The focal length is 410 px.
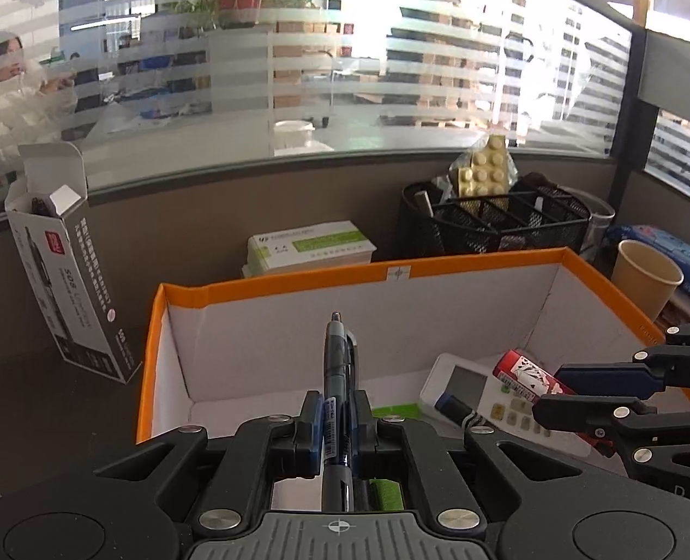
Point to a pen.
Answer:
(338, 389)

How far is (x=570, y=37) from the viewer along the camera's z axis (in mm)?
357

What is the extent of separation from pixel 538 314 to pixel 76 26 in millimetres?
415

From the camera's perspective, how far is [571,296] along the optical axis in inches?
10.86

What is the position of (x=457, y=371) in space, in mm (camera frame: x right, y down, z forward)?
(82, 66, 284)

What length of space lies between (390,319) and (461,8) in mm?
286

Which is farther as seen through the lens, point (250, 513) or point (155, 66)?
point (155, 66)

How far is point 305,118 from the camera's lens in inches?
12.16

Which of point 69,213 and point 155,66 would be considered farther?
point 155,66

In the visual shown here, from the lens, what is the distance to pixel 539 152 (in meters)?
0.42

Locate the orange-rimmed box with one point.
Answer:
(476, 260)

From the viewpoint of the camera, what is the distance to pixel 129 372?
0.28 metres

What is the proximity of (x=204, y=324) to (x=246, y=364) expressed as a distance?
0.144ft

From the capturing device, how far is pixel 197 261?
0.32 meters

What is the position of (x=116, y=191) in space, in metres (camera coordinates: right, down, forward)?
(-0.170, -0.069, 0.265)

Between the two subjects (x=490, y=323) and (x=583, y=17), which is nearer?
(x=490, y=323)

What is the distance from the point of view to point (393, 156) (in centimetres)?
35.1

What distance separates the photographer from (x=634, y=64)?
41.3cm

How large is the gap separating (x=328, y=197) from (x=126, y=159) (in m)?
0.17
